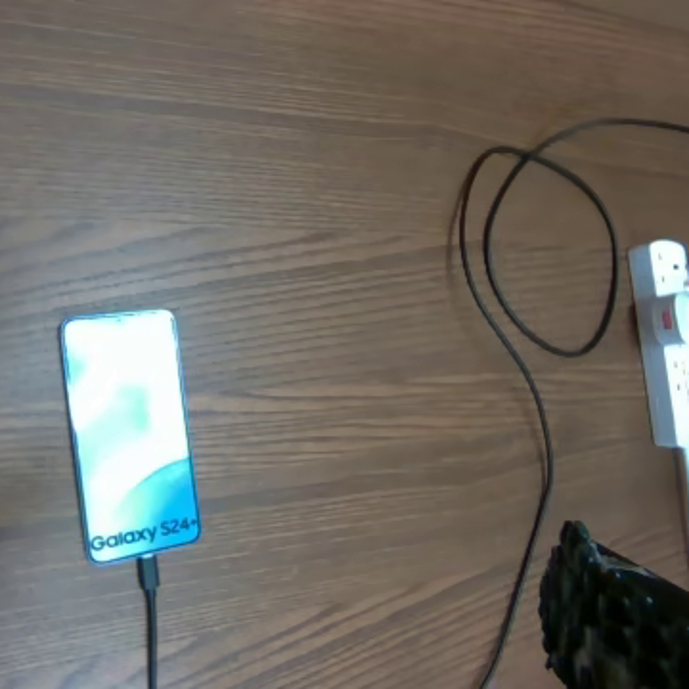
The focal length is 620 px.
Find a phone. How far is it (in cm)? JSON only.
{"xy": [129, 435], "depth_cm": 40.6}
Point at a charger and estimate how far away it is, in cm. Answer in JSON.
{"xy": [544, 441], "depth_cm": 56.5}
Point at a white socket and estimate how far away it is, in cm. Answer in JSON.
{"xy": [678, 355], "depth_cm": 61.2}
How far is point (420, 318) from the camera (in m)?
0.520
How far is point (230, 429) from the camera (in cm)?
44.3
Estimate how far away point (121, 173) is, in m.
0.429
